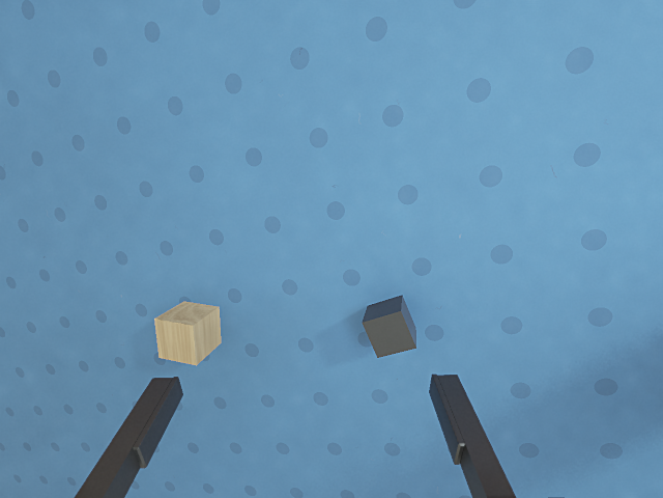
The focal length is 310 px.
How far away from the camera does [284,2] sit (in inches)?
9.06

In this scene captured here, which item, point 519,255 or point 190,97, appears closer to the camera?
point 519,255

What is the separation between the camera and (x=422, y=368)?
27.4 cm

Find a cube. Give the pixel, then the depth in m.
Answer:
[390, 327], 0.238 m

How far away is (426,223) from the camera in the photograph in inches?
9.60

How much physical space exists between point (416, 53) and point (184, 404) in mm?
407

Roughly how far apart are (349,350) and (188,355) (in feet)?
0.478

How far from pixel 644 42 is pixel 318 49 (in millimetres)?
203

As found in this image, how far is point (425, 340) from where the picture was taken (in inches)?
10.53

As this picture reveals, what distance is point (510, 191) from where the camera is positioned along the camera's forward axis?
224mm

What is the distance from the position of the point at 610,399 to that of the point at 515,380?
6.7 centimetres

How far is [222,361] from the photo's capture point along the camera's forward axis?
327 mm

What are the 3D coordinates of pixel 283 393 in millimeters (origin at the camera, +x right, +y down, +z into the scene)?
(-49, 146, 318)

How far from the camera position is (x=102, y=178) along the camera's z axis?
0.308 metres

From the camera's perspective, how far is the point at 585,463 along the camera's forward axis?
0.851 ft

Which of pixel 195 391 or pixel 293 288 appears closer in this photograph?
pixel 293 288

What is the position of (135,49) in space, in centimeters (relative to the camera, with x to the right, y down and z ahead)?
(-16.6, -16.9, 26.7)

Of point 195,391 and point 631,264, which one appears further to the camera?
point 195,391

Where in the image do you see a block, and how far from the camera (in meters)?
[188, 332], 0.276 meters
